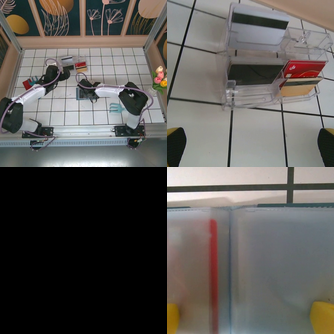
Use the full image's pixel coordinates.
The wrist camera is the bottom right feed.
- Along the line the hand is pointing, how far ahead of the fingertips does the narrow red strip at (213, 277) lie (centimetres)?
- 0.6 centimeters
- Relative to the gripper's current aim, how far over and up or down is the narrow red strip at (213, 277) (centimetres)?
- left: 1.9 centimeters / up: 2.1 centimeters
